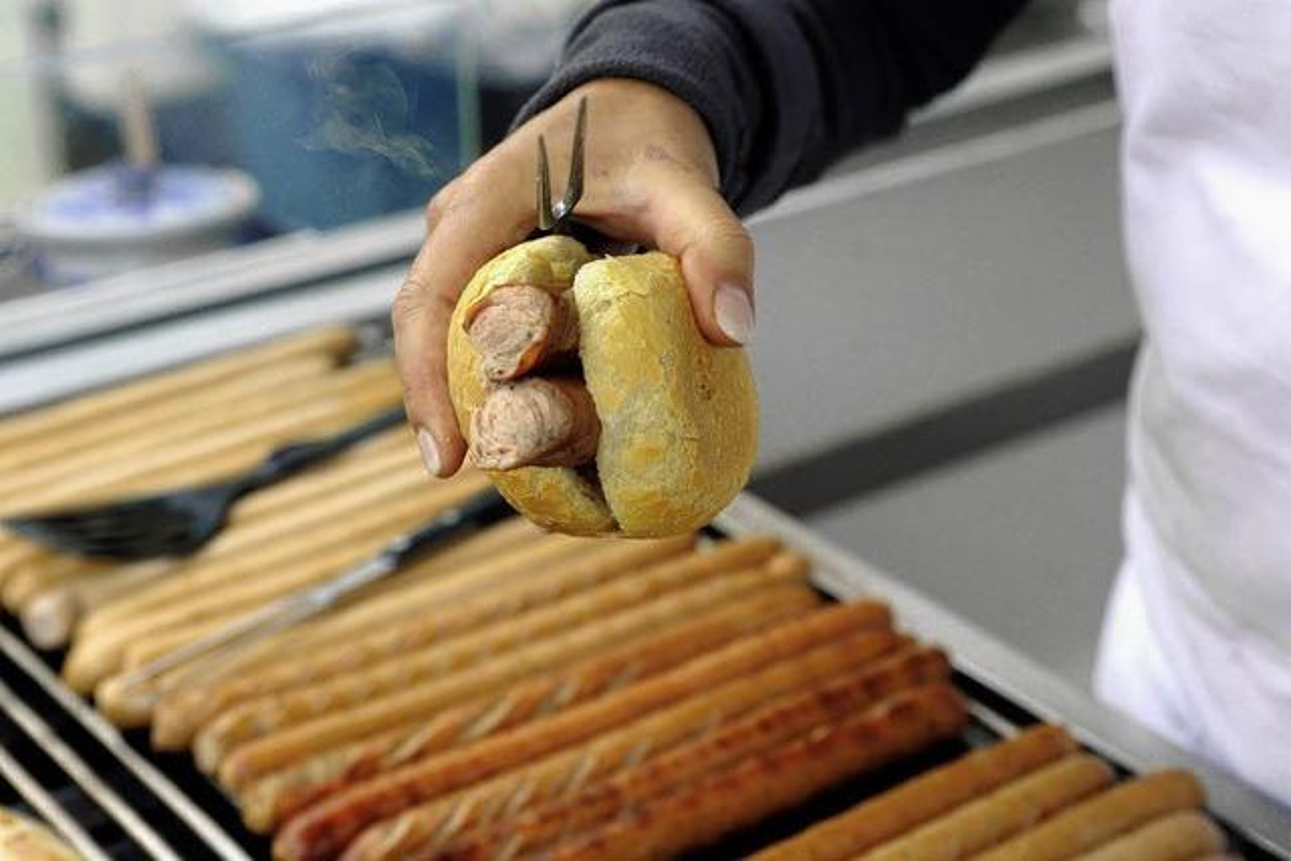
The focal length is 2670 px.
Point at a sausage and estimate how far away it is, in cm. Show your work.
Position in the image: (473, 678)
Opposite edges: (222, 771), (799, 573)
Apparent size = sqrt((799 - 222)^2 + (771 - 573)^2) = 610 px
Actual size: about 20.0 cm
Distance = focal length * actual size / apparent size = 2670 * 20.0 / 610 = 87.5 cm
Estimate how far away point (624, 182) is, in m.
0.66
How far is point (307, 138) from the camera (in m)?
1.15
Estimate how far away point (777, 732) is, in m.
0.86
